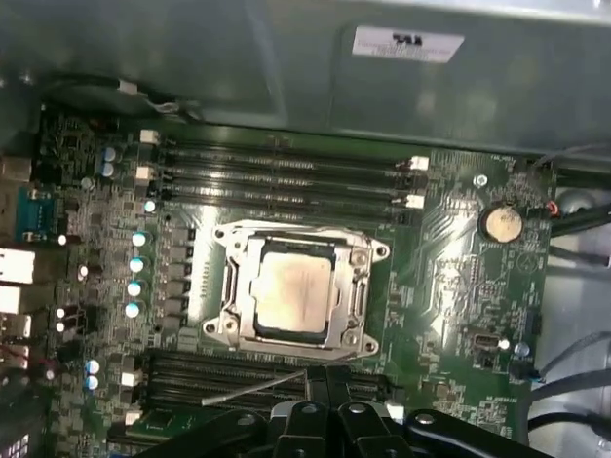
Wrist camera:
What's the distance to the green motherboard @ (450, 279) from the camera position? 22.6cm.
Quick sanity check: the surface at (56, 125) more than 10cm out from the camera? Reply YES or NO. YES.
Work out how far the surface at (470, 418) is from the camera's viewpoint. 22.6cm.
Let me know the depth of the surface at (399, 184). 22.0cm.
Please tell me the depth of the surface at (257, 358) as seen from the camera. 22.7cm.
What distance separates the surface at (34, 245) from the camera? 21.5cm.
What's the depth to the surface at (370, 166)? 22.4cm.
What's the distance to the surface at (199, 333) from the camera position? 22.9cm.
